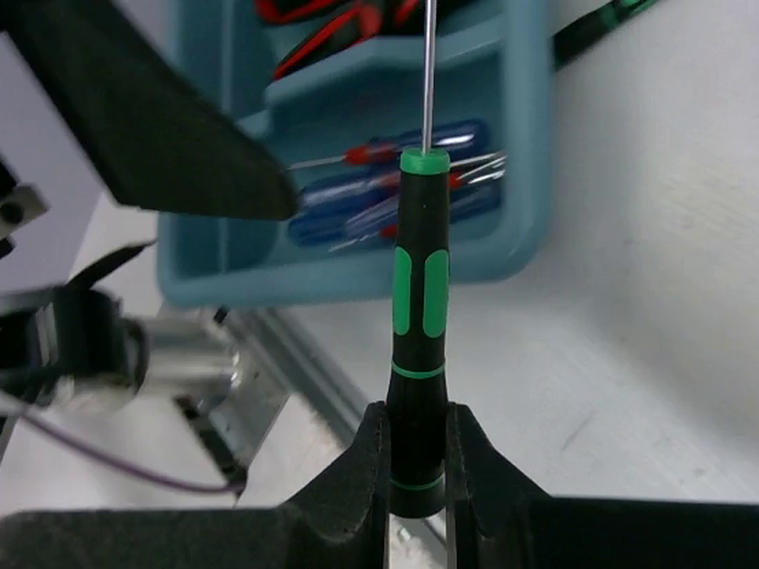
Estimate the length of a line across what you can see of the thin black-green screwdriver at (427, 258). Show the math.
Actual size ≈ 1.2 cm
Edges: (395, 258), (449, 259)
Apparent size = √((449 − 395)² + (259 − 258)²) = 54 px
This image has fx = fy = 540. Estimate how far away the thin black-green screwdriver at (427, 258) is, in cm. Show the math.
Depth = focal length × actual size ÷ apparent size = 540 × 1.2 ÷ 54 = 12.0 cm
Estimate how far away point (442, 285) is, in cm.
12.0
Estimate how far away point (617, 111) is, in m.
0.292
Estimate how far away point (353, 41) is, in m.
0.330
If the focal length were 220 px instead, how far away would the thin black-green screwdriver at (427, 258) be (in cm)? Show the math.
Depth = focal length × actual size ÷ apparent size = 220 × 1.2 ÷ 54 = 4.9 cm
